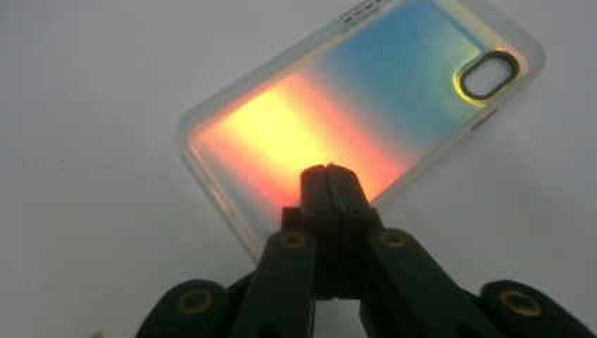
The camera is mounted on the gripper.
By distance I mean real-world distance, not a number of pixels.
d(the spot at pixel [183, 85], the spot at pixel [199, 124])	2 centimetres
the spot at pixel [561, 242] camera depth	12 centimetres
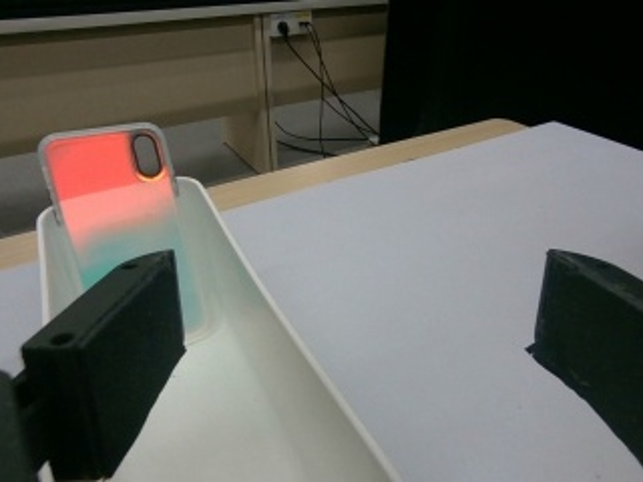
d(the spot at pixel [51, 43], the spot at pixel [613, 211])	159 centimetres
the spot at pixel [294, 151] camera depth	222 centimetres
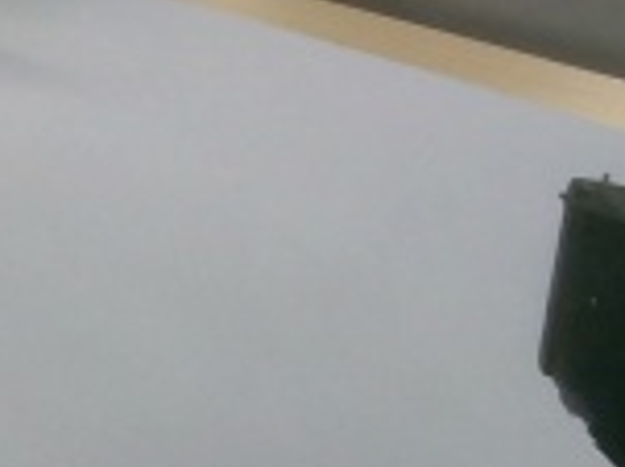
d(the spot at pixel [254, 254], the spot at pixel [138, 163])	7 centimetres
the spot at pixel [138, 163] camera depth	38 centimetres
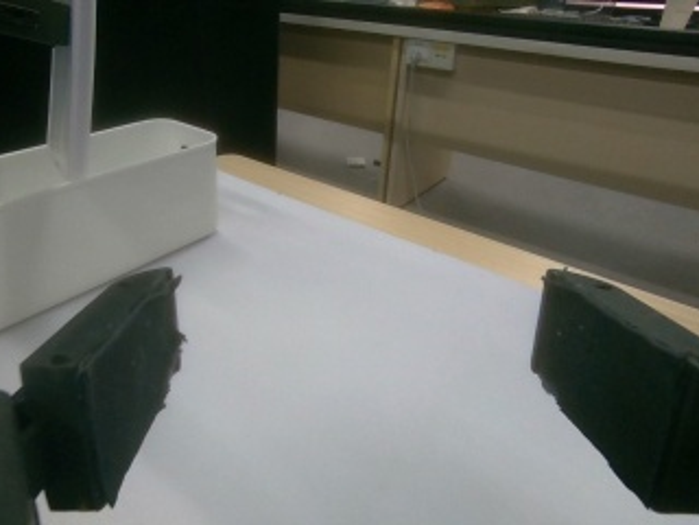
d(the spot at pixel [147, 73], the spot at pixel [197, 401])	104 centimetres
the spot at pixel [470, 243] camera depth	52 centimetres
